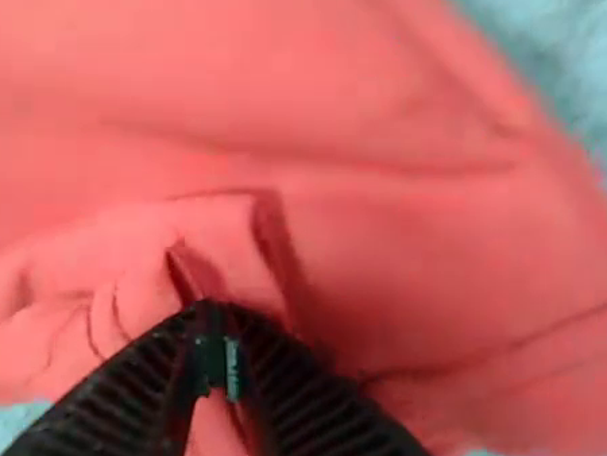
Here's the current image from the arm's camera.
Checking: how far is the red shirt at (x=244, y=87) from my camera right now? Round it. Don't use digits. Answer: five inches
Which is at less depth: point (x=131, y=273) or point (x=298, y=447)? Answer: point (x=298, y=447)
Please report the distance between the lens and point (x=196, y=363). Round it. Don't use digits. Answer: five inches
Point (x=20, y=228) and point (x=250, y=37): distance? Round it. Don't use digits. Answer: three inches
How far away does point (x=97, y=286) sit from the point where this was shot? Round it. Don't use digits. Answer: five inches
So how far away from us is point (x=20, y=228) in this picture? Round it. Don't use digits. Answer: five inches
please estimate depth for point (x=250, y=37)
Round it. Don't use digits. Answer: five inches
